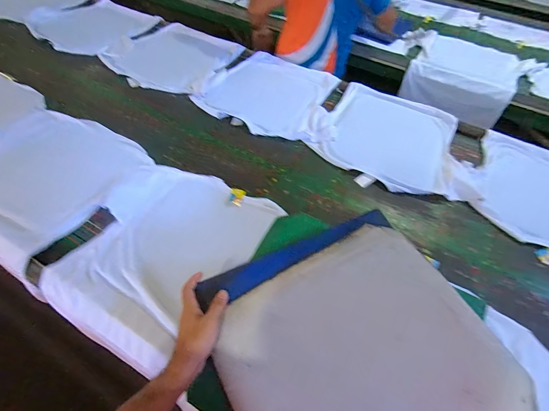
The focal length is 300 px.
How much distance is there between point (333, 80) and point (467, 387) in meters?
1.198

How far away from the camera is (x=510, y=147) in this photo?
1101 mm

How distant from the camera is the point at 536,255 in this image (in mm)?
862

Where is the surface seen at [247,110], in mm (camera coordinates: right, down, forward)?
(-109, -381, 1201)

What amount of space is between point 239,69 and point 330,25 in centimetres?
44.8

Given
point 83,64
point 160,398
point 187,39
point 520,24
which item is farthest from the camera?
point 520,24

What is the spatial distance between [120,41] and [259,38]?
0.723 metres

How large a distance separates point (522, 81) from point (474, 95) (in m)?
0.251

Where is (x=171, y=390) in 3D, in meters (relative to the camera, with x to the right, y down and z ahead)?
(-0.149, 0.268, 0.432)

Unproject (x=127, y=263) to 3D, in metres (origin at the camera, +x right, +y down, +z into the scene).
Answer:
(-0.369, 0.145, 0.749)

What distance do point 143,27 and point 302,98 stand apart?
0.953m

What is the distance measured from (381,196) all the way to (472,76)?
97.7cm

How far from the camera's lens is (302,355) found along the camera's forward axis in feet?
1.577

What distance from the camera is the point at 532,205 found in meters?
0.961

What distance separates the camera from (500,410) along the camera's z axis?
43.0cm

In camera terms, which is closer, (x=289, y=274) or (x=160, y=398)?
(x=160, y=398)

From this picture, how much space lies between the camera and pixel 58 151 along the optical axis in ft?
3.383

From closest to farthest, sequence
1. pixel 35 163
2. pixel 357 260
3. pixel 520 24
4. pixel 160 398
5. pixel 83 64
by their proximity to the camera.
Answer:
1. pixel 160 398
2. pixel 357 260
3. pixel 35 163
4. pixel 83 64
5. pixel 520 24

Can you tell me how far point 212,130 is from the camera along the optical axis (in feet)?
3.667

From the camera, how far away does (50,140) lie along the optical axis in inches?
40.14

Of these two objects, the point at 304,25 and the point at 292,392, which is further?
the point at 304,25

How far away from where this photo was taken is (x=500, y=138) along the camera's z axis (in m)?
1.116

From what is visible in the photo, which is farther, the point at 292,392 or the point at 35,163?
the point at 35,163
